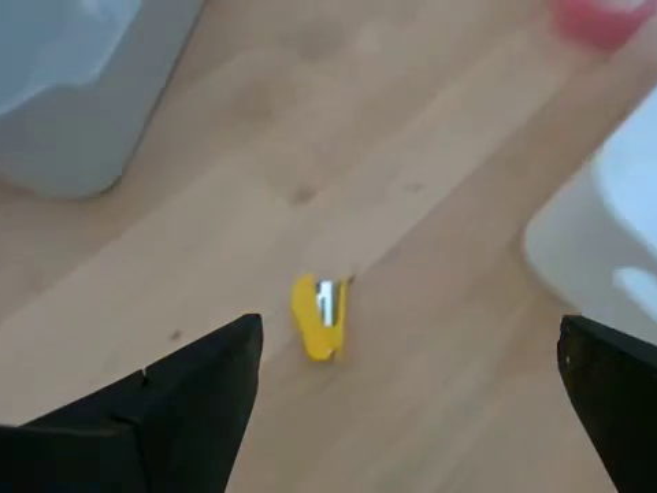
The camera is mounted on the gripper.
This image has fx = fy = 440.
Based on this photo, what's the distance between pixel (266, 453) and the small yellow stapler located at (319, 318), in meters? 0.063 m
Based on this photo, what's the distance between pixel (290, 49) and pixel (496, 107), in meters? 0.125 m
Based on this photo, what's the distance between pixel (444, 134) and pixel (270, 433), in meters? 0.180 m
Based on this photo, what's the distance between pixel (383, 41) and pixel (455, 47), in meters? 0.045 m
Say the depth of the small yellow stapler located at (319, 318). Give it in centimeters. 19.7 cm
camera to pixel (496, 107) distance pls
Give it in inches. 10.1 in
